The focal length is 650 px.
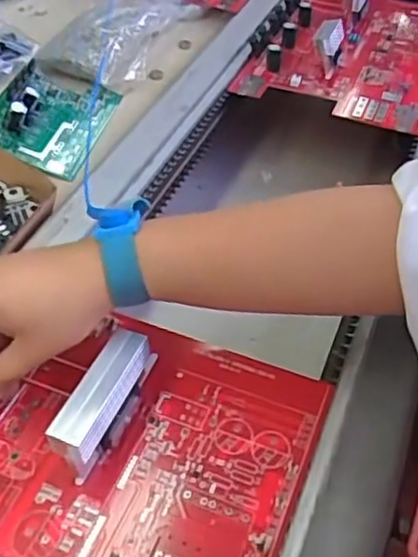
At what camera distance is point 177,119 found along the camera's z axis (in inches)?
24.14

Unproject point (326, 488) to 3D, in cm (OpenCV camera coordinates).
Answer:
(6.5, 11.5, 36.9)

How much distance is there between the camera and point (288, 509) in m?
0.372

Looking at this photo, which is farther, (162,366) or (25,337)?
(162,366)

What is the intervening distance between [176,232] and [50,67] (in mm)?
366

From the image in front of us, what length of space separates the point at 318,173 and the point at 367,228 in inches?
14.07

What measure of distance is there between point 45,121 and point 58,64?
0.088m

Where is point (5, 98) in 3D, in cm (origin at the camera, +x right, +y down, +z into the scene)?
(-18.8, -16.6, 60.4)

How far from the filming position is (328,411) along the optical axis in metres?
0.408

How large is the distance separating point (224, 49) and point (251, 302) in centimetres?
39.6

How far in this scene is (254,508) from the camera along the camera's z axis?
0.373 metres

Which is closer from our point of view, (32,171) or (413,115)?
(32,171)

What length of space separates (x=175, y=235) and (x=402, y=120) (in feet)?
1.141

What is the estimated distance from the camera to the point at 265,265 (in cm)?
38.5

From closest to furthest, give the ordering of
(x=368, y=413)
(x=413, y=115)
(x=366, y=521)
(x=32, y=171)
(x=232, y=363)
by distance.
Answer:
(x=366, y=521) → (x=368, y=413) → (x=232, y=363) → (x=32, y=171) → (x=413, y=115)

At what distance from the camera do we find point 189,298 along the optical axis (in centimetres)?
39.3

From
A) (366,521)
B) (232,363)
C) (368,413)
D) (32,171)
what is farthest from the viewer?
(32,171)

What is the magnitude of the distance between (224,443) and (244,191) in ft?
1.267

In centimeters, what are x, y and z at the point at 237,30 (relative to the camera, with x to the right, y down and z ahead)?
(3.2, -27.9, 71.3)

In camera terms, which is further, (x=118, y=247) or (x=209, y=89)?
(x=209, y=89)

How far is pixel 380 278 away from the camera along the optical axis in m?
0.381

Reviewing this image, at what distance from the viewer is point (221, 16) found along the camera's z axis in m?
0.774

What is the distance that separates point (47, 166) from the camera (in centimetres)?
58.6
